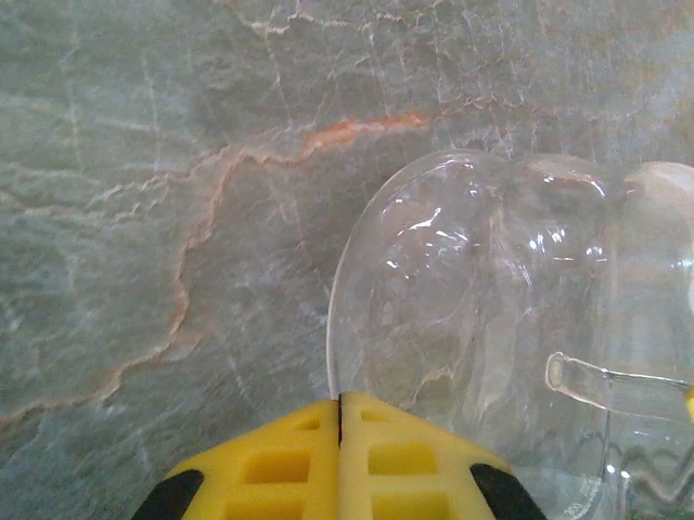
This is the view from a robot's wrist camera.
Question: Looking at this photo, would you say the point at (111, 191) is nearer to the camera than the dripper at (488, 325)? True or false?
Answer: True.

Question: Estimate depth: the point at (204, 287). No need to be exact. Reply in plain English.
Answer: 9 centimetres.

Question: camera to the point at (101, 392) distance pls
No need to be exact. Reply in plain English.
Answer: Roughly 8 centimetres from the viewpoint.

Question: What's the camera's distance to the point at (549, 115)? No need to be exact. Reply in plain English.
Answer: I'd estimate 21 centimetres.

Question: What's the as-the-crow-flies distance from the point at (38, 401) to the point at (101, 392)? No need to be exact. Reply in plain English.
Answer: I'd say 1 centimetre.

